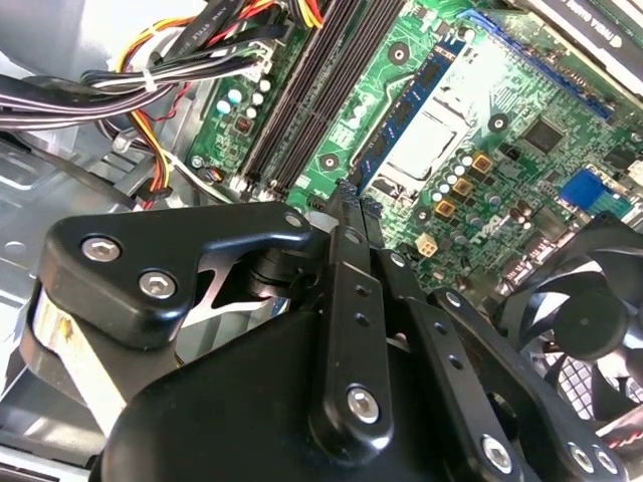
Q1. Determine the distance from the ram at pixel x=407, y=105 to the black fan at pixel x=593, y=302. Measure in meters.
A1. 0.135

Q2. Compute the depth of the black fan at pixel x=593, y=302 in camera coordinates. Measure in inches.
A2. 7.8

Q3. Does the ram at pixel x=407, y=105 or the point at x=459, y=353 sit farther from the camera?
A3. ram at pixel x=407, y=105

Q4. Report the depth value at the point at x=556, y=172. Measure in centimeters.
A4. 25.5

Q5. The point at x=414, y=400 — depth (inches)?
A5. 3.1

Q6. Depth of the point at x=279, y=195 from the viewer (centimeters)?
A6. 26.2

